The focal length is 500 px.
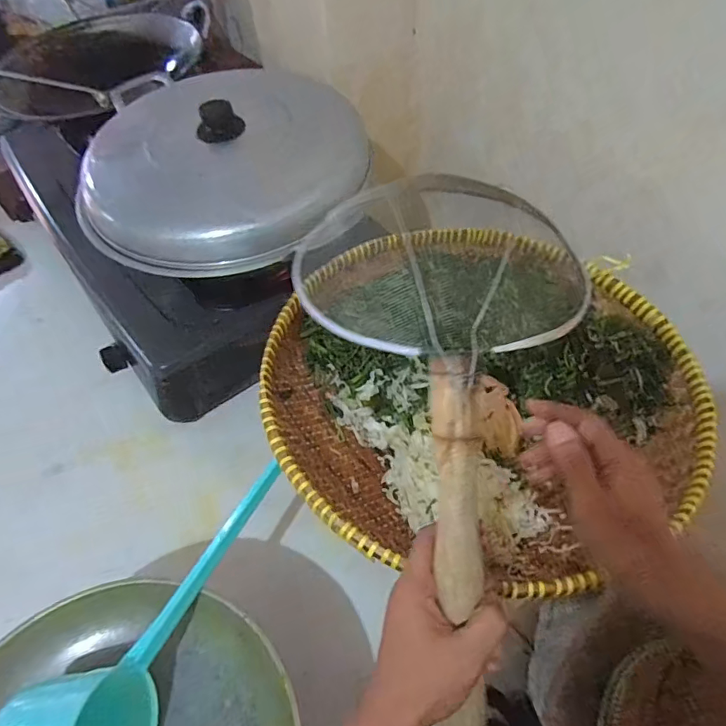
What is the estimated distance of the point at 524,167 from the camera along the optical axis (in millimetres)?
790

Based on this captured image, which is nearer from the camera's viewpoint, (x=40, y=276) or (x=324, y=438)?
(x=324, y=438)

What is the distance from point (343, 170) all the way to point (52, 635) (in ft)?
1.866

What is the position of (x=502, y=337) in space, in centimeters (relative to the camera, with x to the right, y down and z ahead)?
(18.2, -3.4, 65.3)

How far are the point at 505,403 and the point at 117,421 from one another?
0.541 meters

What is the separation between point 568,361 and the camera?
59.0 centimetres

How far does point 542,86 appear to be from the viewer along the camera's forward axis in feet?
2.308

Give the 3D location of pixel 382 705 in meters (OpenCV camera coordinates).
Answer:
(0.011, 0.201, 0.294)

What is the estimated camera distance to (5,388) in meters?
0.783

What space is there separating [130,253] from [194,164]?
0.428ft

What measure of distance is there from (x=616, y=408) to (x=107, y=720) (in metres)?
0.558

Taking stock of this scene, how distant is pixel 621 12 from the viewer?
58.6 cm

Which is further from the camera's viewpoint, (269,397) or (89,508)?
(89,508)

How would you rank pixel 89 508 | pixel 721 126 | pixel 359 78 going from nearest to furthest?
pixel 721 126 → pixel 89 508 → pixel 359 78

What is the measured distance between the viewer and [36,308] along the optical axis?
0.903 m

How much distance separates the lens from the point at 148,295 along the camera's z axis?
27.01 inches

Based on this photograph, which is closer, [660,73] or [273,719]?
[273,719]

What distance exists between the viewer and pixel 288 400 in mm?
546

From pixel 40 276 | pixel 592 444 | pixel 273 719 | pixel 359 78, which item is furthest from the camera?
pixel 40 276

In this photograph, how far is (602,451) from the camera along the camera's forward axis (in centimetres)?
32.2

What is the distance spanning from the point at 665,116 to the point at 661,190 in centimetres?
9.2

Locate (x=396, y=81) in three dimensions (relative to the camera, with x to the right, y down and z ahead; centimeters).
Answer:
(5.7, -48.0, 85.0)

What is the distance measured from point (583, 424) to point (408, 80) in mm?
756
